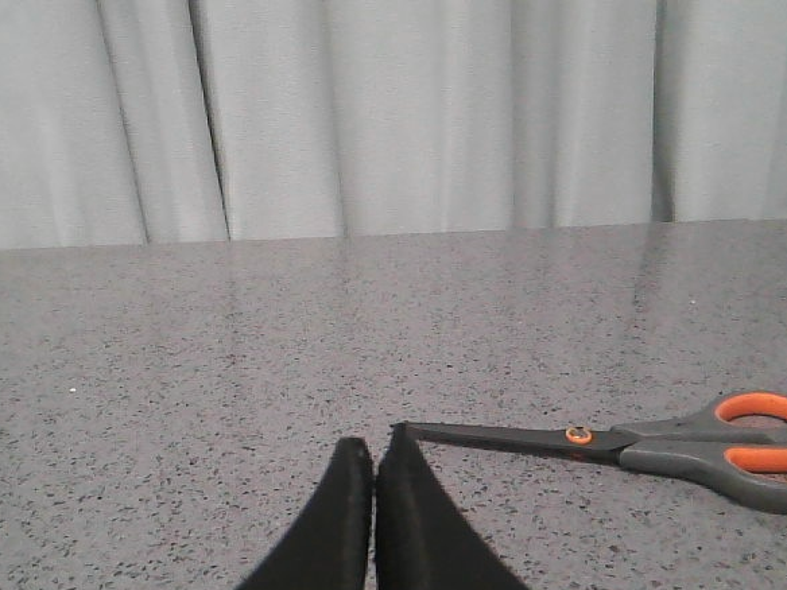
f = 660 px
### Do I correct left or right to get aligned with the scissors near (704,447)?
right

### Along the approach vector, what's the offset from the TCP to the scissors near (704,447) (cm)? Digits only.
13.5

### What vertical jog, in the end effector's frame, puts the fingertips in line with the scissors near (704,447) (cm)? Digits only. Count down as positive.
8.1

